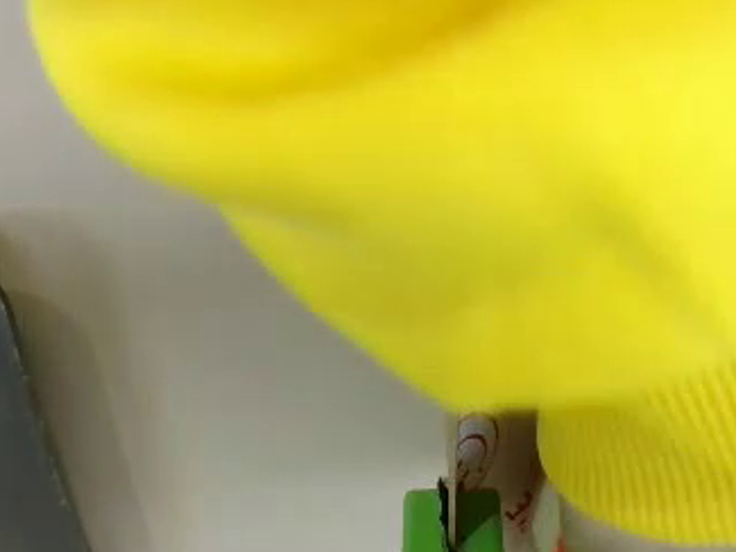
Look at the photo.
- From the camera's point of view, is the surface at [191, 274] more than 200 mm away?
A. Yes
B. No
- A
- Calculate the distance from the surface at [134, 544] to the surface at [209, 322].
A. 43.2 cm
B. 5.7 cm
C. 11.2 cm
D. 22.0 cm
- C
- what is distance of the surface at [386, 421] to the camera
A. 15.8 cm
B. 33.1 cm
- B
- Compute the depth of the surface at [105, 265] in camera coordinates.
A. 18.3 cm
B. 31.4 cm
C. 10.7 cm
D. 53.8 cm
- B
